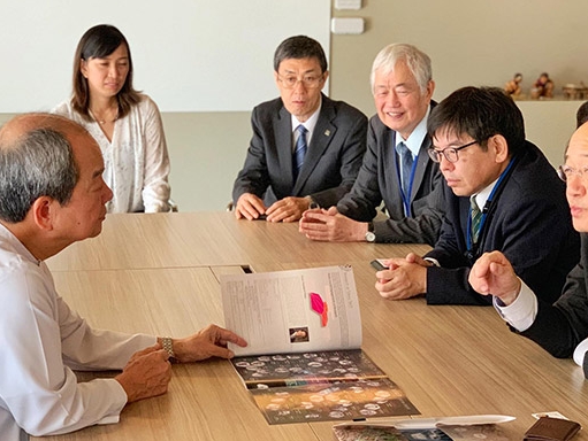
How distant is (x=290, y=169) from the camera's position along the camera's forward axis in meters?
4.98

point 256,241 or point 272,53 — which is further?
point 272,53

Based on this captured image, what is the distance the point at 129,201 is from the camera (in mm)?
5097

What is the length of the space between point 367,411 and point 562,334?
63 centimetres

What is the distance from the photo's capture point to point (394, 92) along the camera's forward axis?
13.3 ft

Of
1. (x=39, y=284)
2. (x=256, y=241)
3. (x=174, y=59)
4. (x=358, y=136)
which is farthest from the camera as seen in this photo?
(x=174, y=59)

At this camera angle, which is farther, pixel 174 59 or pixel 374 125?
pixel 174 59

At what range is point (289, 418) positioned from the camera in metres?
2.12

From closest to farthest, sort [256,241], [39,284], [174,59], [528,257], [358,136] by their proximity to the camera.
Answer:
1. [39,284]
2. [528,257]
3. [256,241]
4. [358,136]
5. [174,59]

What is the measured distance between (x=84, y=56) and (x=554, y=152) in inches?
121

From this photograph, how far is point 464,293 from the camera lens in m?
2.98

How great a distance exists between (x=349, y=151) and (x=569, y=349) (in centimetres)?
250

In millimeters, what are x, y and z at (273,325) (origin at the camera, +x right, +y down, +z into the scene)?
(-51, 260, 2541)

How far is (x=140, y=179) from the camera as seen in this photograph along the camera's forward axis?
5064 mm

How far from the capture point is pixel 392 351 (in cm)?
256

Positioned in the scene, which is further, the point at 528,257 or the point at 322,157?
the point at 322,157

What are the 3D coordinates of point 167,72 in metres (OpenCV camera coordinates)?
(-0.76, -0.89, 6.26)

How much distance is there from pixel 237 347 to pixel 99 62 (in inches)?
103

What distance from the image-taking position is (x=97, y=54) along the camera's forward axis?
477cm

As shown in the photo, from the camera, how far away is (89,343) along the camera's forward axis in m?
2.42

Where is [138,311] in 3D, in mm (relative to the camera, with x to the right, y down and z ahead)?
(-437, 258, 2907)

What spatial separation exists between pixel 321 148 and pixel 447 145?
183 centimetres

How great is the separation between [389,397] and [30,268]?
31.9 inches
